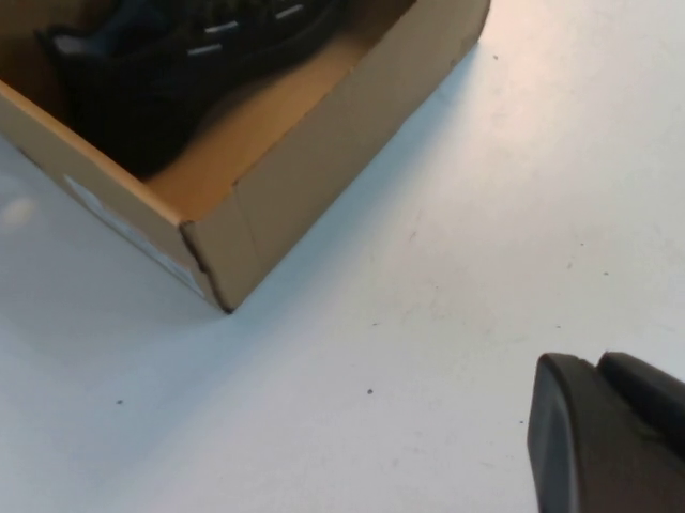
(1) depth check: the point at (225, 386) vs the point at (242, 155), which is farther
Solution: the point at (242, 155)
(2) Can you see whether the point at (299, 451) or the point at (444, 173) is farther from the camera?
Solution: the point at (444, 173)
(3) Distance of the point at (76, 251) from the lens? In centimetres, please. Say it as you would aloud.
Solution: forty-seven centimetres
